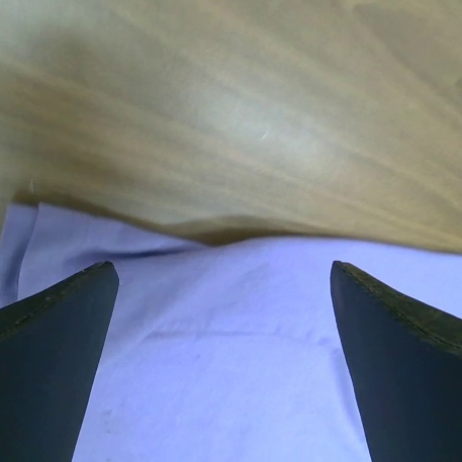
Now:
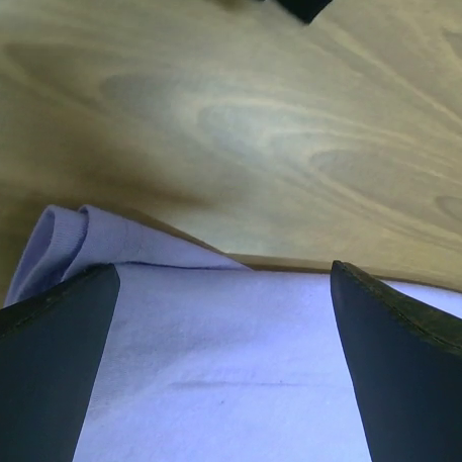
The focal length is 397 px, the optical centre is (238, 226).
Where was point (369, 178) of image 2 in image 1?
[401, 41]
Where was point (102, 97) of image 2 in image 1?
out of view
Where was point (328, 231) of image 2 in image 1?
[363, 85]
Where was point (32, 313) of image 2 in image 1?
on the gripper
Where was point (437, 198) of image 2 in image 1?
[458, 80]
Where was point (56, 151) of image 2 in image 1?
out of view
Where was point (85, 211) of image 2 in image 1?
moved
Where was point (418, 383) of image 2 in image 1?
on the gripper
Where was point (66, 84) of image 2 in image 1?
out of view
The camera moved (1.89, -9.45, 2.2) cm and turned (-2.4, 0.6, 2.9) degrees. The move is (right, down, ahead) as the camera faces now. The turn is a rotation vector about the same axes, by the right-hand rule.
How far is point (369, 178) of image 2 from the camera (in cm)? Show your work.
Same point in image 1: (401, 41)
Lens distortion: small
Corrected for the turn = (401, 41) rotated by (2.4, -0.6, -2.9) degrees = (389, 13)
Disparity in y = 13 − 178 = -165 px
Pixels from centre = 13 − 226 = -213 px
Depth = (focal length × move down − pixels from centre × move ahead) ÷ disparity = (397 × (-9.45) − (-213) × 2.2) ÷ (-165) = (-3751.65 − (-468.6)) ÷ (-165) = -3283.05 ÷ (-165) = 19.9 cm
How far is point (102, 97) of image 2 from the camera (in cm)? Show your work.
Same point in image 1: out of view, so can't triangulate
Estimated depth ≈ 13.1 cm
